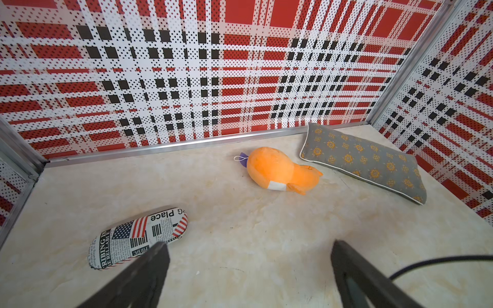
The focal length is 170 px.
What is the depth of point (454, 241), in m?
0.439
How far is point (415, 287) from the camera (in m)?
0.354
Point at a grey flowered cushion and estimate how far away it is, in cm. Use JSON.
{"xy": [370, 162], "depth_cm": 52.2}
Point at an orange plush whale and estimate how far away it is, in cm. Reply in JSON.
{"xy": [274, 172], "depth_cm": 40.9}
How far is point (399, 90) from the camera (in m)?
0.719
